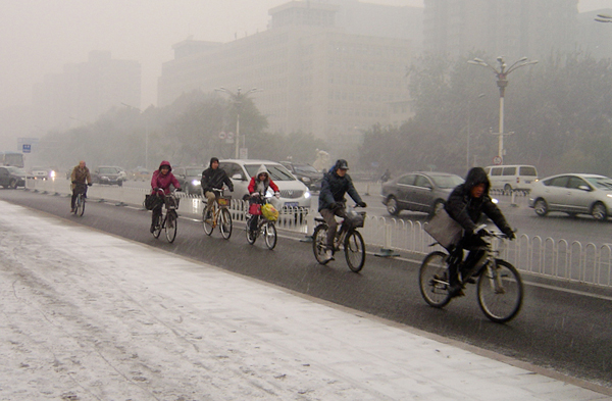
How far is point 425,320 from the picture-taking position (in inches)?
283

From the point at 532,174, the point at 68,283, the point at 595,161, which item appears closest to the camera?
the point at 68,283

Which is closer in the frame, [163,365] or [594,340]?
[163,365]

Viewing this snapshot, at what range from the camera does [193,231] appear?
55.2ft

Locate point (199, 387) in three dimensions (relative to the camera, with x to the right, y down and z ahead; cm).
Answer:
(-73, 127, 458)

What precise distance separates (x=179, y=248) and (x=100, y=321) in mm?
6920

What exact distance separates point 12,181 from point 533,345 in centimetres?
4344

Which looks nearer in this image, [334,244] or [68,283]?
[68,283]

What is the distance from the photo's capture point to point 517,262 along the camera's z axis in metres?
10.8

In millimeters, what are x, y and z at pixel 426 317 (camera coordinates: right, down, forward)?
(1322, 1283, 7344)

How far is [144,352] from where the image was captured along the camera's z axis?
17.6 feet

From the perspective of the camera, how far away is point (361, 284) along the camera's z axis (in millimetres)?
9422

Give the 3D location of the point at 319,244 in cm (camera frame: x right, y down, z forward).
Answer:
(23, 73, 1112)

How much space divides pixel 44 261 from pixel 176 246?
3549 millimetres

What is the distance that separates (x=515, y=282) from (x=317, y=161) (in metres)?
61.0

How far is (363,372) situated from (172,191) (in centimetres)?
1015

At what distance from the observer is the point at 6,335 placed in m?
5.81

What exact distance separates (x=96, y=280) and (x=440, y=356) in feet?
16.3

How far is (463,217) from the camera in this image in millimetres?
7090

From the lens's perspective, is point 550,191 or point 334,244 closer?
point 334,244

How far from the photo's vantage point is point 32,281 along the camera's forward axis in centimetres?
857

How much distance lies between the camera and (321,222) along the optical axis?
11.2 meters

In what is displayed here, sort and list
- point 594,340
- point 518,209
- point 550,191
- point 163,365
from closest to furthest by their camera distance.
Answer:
1. point 163,365
2. point 594,340
3. point 550,191
4. point 518,209
